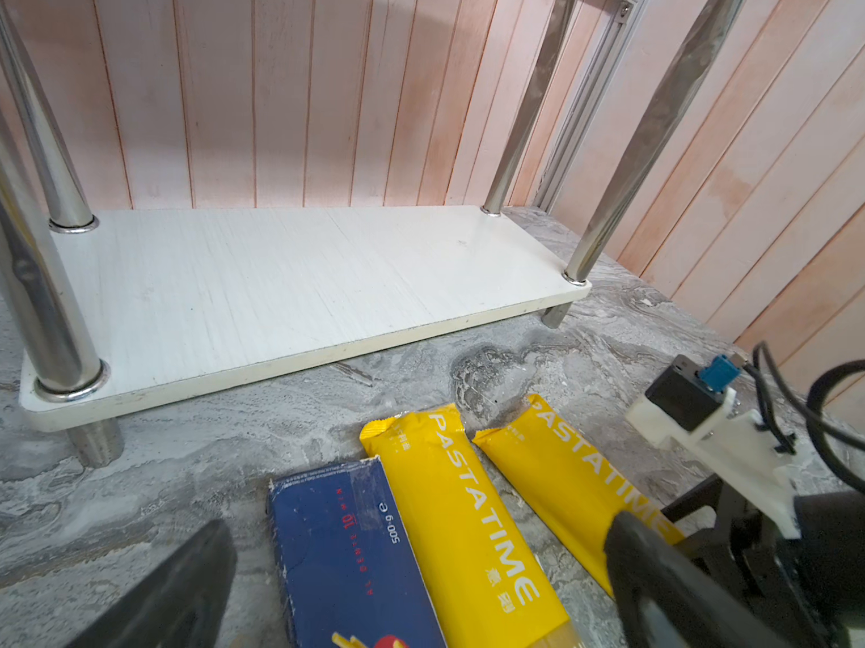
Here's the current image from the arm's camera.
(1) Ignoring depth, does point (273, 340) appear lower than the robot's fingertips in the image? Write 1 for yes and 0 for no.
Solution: 0
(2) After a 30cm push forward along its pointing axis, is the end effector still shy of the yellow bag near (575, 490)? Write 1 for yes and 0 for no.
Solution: 0
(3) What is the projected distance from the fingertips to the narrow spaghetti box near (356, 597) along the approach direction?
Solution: 1.9in
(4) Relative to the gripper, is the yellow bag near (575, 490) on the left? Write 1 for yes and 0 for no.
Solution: 0
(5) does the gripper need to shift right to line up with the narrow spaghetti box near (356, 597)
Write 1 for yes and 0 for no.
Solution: 0
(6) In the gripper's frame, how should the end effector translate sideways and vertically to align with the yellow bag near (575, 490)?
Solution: 4.5in right; 5.5in down
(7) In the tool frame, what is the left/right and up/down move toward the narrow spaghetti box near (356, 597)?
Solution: 1.2in left; 4.4in down
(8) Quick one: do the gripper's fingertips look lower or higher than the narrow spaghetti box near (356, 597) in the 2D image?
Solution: higher
